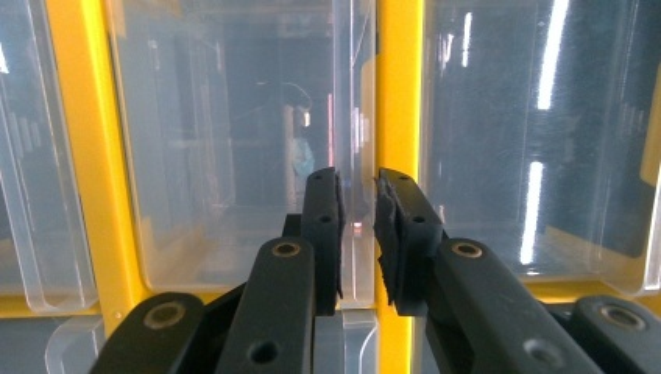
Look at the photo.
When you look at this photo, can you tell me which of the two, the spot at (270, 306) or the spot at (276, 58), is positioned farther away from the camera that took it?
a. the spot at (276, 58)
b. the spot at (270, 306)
a. the spot at (276, 58)
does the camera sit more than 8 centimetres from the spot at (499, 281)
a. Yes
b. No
b. No
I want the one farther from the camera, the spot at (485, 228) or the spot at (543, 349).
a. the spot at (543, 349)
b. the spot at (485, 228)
b. the spot at (485, 228)
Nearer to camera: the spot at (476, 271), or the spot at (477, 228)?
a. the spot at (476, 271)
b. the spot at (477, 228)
a. the spot at (476, 271)
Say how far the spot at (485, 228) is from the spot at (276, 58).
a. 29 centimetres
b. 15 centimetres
b. 15 centimetres
